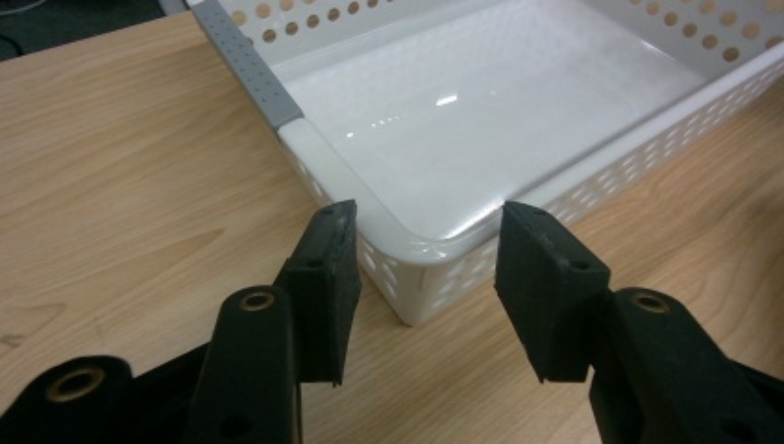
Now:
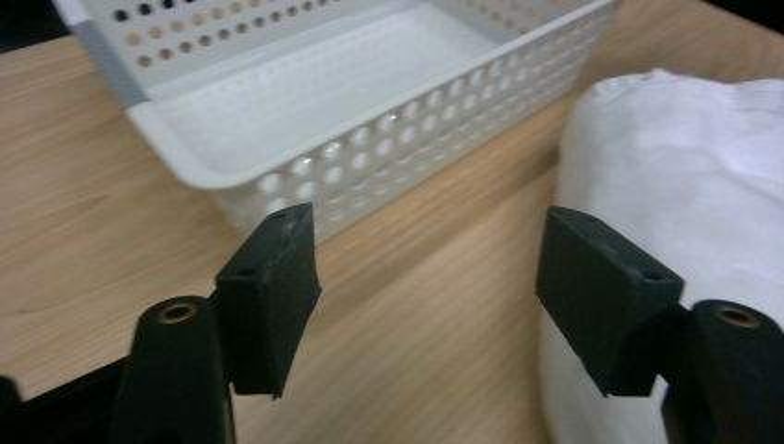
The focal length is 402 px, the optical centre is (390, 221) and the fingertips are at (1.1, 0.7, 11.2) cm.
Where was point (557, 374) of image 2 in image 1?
out of view
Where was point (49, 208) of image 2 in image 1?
[156, 242]
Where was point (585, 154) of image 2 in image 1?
out of view
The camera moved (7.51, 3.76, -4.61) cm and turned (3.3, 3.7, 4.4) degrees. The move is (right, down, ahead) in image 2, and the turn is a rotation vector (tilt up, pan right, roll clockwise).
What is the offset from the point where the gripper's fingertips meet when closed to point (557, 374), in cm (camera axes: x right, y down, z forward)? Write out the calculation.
Same point in image 1: out of view, so can't triangulate
Estimated depth ≈ 15.7 cm
Right of the camera = (x − centre x) × depth ÷ focal length = (557 − 390) × 15.7 ÷ 402 = 6.5 cm
Down from the camera = (y − centre y) × depth ÷ focal length = (374 − 221) × 15.7 ÷ 402 = 6.0 cm
Offset = (right, down, depth) − fingertips = (6.5, 6.0, 15.7) − (1.1, 0.7, 11.2) = (5.4, 5.3, 4.5) cm
If I closed now, would that point be between the fingertips? no
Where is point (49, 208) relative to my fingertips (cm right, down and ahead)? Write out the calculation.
Same point in image 1: (156, 242)
Lens distortion: small
Corrected for the turn = (156, 242) rotated by (-3.3, -3.7, -4.4) degrees = (122, 286)
Disparity in y = 286 − 208 = 78 px
Pixels from centre = 286 − 221 = 65 px
Depth = (focal length × move down − pixels from centre × move ahead) ÷ disparity = (402 × 3.76 − 65 × (-4.61)) ÷ 78 = (1511.52 − (-299.65)) ÷ 78 = 1811.17 ÷ 78 = 23.2 cm
Right of the camera ≈ -19.9 cm
Down from the camera ≈ -0.8 cm
Offset = (right, down, depth) − fingertips = (-19.9, -0.8, 23.2) − (1.1, 0.7, 11.2) = (-21.0, -1.5, 12.0) cm
If I closed now, would that point be between the fingertips? no
